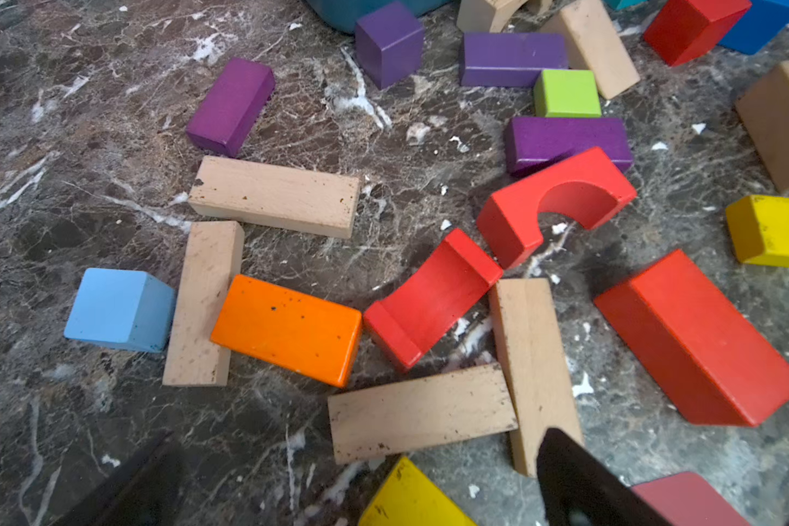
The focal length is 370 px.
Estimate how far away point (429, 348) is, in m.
0.161
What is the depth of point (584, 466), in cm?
7.9
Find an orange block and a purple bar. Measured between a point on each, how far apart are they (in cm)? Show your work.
Orange block: pixel (292, 329), depth ≈ 15.2 cm
Purple bar: pixel (220, 125), depth ≈ 21.3 cm
Offset across the image ≈ 11.0 cm
Depth offset = 21.3 - 15.2 = 6.1 cm
Total distance = √(offset across the image² + depth offset²) = √(11.0² + 6.1²) = 12.6 cm
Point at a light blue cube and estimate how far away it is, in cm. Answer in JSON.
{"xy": [122, 313], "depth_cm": 15.7}
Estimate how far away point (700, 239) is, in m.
0.188
